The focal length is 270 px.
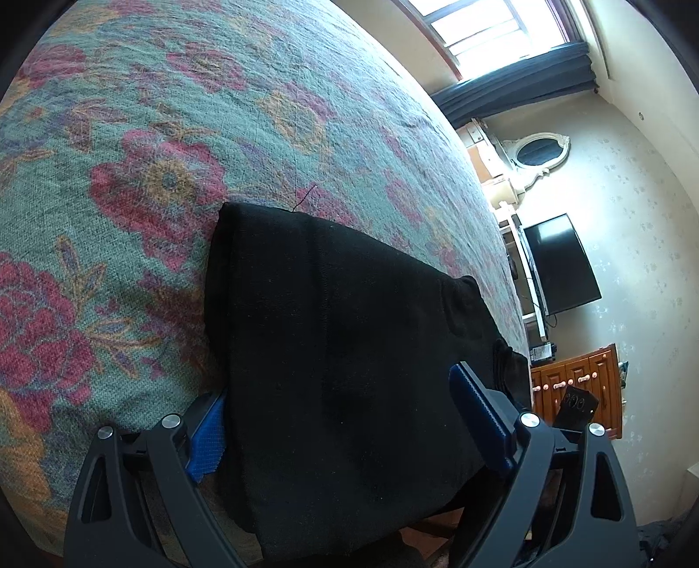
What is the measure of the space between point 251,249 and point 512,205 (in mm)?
2906

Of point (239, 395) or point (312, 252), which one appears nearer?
point (239, 395)

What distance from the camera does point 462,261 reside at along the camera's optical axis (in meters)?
0.45

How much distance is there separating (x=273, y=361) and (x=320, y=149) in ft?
0.62

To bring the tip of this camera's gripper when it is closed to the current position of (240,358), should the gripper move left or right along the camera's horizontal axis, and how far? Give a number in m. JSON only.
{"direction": "left", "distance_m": 0.046}

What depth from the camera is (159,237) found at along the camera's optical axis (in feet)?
0.33

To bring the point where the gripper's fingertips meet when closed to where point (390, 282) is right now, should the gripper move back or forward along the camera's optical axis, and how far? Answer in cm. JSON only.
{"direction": "forward", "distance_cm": 5.3}

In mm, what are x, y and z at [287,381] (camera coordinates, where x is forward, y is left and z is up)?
(115, 29, -41)

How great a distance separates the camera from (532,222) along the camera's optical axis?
2.15 m

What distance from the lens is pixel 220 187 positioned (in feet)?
0.43

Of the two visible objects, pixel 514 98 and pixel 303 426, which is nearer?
pixel 303 426

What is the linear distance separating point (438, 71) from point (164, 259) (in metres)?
3.46

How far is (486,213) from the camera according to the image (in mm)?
1020

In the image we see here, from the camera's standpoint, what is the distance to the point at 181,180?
112mm

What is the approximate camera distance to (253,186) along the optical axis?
0.15m

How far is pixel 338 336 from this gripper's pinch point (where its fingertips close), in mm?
15

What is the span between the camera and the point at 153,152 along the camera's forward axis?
0.10 m

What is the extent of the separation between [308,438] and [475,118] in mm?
3652

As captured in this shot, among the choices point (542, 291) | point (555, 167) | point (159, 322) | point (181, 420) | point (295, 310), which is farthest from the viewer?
point (555, 167)

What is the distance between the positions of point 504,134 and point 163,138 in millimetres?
3823

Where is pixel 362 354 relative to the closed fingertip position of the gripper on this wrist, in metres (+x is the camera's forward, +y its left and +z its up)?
(0.021, -0.007, -0.002)

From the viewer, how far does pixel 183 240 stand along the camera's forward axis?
0.11 m

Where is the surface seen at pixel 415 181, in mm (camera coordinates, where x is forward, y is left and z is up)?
(384, -102, 169)

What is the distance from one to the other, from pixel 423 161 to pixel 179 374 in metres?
0.53

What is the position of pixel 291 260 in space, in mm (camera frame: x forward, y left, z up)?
(127, 28, 14)

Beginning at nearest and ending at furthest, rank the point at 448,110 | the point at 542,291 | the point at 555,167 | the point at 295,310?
the point at 295,310 < the point at 542,291 < the point at 555,167 < the point at 448,110

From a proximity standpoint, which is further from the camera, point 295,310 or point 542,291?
point 542,291
